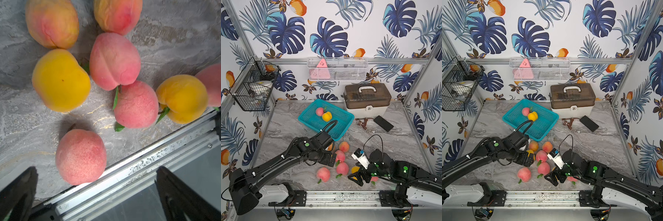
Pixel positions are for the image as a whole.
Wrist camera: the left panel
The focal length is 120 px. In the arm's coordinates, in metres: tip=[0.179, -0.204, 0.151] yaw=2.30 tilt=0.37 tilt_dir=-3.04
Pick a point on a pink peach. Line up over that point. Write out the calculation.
Pink peach: pixel (80, 156)
Going straight down, the gripper lands at: (80, 118)
Gap right in the image ≈ -0.007 m
Gap up in the image ≈ -0.032 m
Image right, in the arm's axes = (cos(yaw), sin(yaw)) = (cos(2.30), sin(2.30)) = (-0.666, 0.746)
Image up, in the arm's axes = (-sin(yaw), cos(yaw)) = (-0.746, -0.666)
Move = gap right · image right + gap up · image up = -0.007 · (-0.666, 0.746) + (-0.032) · (-0.746, -0.666) = (0.029, 0.016) m
Target = tip + move = (0.179, -0.204) + (0.029, 0.016) = (0.208, -0.188) m
Distance to move = √(0.029² + 0.016²) = 0.033 m
Lined up before moving (within 0.02 m)? 0.033 ≥ 0.02, so no
